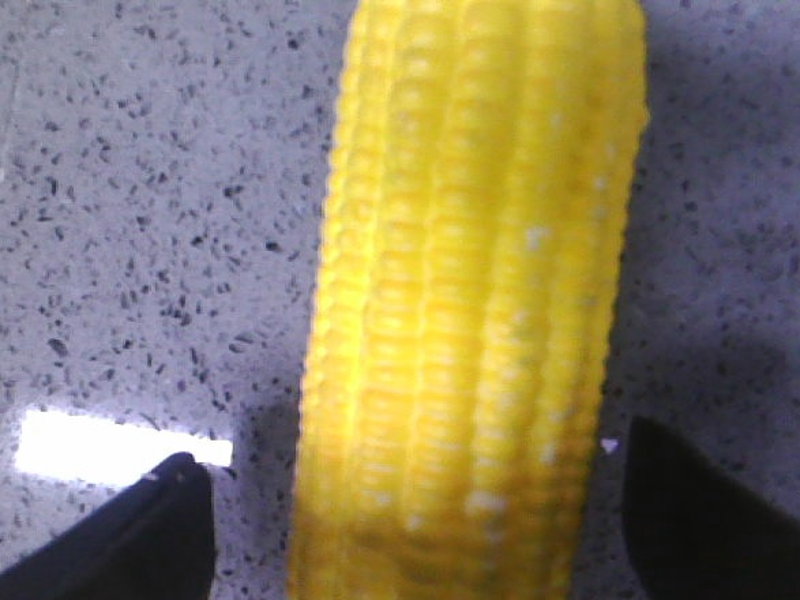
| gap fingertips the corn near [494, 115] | 6.4 cm. |
